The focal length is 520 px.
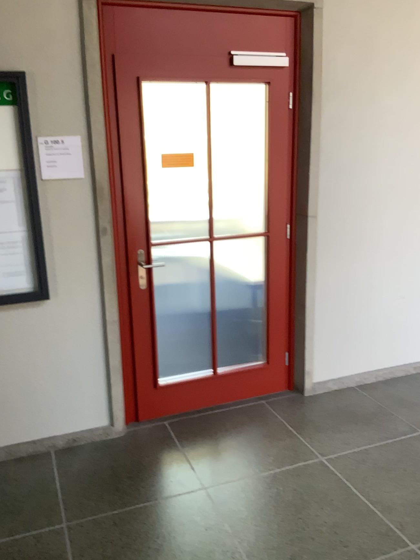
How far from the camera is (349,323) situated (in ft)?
11.7

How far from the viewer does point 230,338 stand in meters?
3.32

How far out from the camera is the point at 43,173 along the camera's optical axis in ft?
8.57

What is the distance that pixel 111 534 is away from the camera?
227 cm

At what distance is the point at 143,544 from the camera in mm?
2218

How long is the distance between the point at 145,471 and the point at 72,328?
86 centimetres

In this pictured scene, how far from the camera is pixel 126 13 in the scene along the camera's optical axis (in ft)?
8.70

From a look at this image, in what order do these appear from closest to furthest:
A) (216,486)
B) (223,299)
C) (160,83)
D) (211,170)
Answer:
(216,486) < (160,83) < (211,170) < (223,299)

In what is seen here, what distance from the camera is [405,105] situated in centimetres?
333

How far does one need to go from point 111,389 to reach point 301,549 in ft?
4.45

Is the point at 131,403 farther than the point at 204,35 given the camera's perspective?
Yes

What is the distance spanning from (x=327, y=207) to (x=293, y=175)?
0.30 metres

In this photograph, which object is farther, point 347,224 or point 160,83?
point 347,224

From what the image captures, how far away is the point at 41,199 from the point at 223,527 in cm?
179

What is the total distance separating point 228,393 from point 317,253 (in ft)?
3.55

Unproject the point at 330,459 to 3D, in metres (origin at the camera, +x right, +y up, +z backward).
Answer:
(0.64, -0.95, -2.78)

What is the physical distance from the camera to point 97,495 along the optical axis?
8.25 ft

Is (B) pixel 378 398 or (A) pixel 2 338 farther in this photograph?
(B) pixel 378 398

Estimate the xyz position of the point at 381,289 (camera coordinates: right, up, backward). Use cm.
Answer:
(117, -7, -359)

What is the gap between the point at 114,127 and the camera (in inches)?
107

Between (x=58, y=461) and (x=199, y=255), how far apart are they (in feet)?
4.54

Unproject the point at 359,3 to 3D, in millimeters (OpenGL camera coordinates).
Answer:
(877, 1624, -3054)

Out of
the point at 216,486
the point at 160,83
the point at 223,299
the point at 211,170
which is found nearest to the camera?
the point at 216,486
